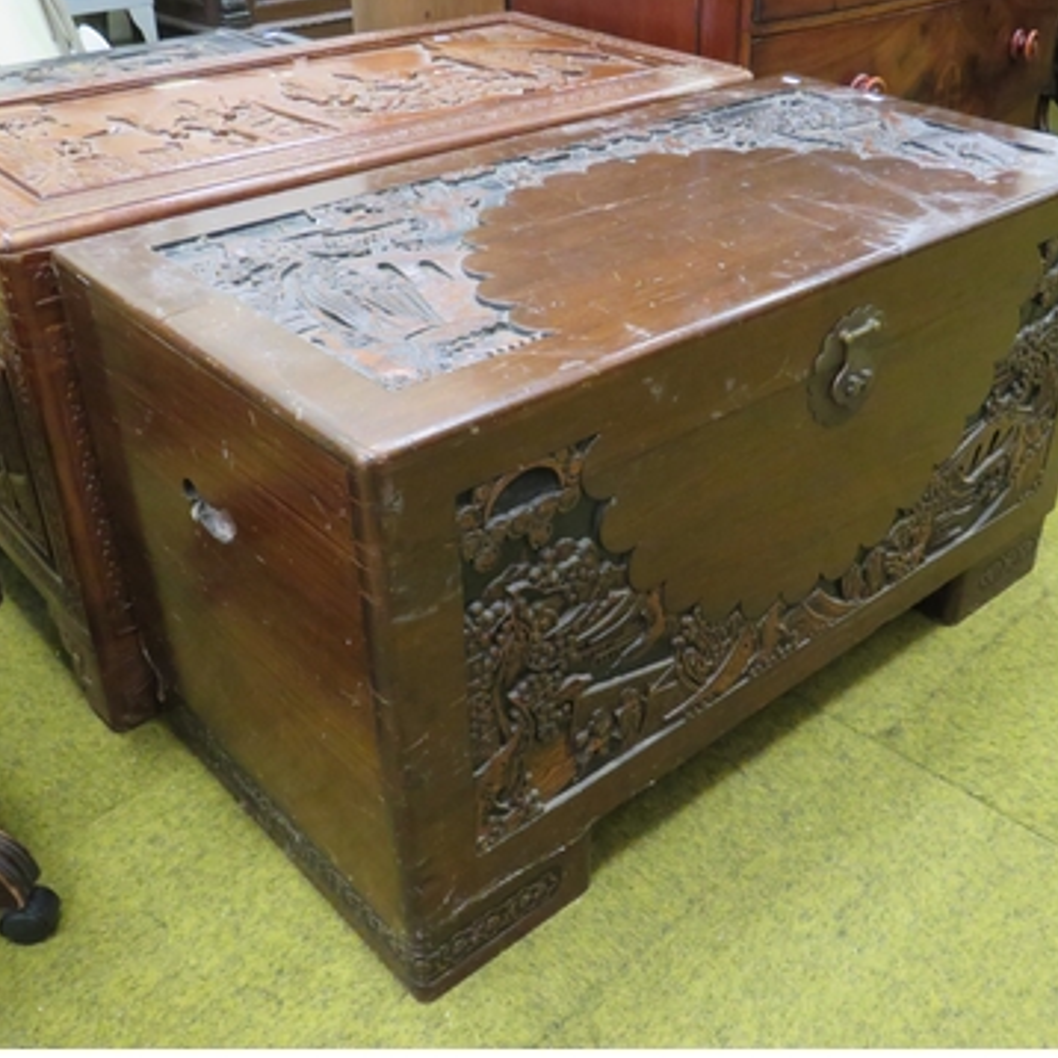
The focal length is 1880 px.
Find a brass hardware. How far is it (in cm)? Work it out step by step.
Pixel: (843, 367)
Opposite edges: (826, 424), (867, 308)
Size in pixels = √((867 − 826)² + (424 − 308)²) = 123 px
Actual size ≈ 12.2 cm
Depth = focal length × actual size ÷ size in pixels = 1880 × 12.2 ÷ 123 = 186.5 cm
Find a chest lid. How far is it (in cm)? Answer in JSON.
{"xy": [574, 258], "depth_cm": 182.4}
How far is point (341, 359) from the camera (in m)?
1.629
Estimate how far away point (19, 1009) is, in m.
1.825
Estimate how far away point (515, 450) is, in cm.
160.5
